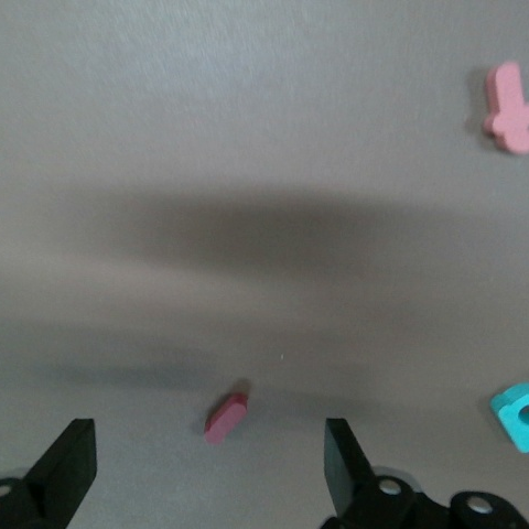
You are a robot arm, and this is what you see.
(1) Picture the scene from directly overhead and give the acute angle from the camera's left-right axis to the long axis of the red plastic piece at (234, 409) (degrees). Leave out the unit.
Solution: 52
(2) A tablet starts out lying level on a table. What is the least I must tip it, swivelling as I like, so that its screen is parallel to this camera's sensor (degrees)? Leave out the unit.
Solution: 18
